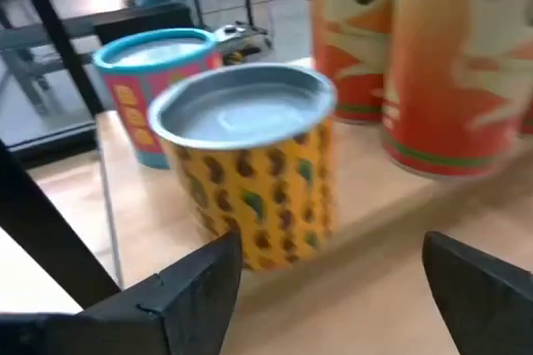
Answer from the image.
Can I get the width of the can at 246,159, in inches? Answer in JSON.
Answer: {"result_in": 2.0}
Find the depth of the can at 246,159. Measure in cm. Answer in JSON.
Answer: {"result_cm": 9.5}
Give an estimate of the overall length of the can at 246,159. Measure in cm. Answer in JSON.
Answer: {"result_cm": 8.0}
